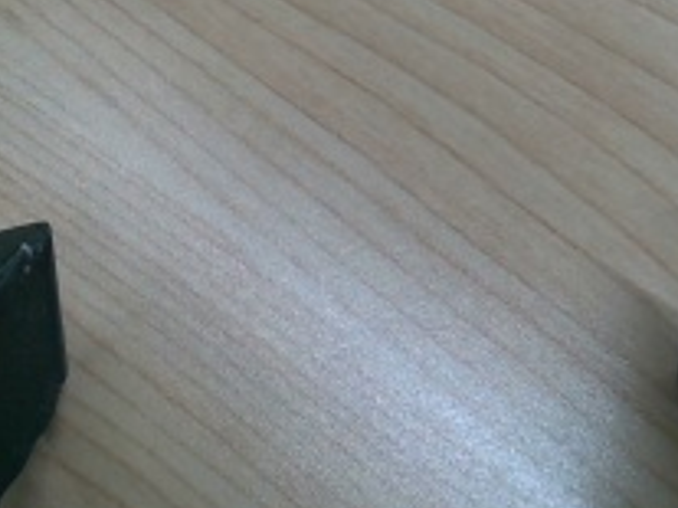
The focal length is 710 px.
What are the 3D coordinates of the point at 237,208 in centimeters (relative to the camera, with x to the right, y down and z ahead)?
(-1.6, -0.7, 11.1)

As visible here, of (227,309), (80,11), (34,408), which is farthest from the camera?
(80,11)

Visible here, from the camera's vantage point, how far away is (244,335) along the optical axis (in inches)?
4.06

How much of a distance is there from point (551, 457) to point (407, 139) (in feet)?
0.17

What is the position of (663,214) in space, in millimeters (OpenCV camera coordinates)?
(51, -6, 113)

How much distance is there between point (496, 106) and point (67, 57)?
0.08 meters

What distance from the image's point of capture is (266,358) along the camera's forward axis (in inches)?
4.01

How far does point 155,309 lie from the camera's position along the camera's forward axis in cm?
10.4

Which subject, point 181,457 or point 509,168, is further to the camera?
point 509,168

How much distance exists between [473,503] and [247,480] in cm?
3.0

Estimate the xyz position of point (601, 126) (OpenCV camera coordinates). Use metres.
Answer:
(0.044, -0.022, 0.120)

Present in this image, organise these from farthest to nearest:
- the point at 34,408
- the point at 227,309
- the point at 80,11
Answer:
the point at 80,11 > the point at 227,309 > the point at 34,408

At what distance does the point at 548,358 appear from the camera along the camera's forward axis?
103 mm

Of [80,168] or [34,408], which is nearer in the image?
[34,408]

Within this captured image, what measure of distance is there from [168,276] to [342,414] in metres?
0.03

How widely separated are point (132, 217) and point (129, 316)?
0.053 ft

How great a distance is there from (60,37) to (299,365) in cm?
7.4

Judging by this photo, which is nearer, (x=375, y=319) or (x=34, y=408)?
(x=34, y=408)

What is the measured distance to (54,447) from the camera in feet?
0.31

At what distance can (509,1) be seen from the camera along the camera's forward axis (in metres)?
0.13

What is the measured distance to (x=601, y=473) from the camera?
0.318ft

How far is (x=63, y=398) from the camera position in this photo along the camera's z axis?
9.9 cm

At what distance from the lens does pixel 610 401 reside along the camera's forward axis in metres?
0.10
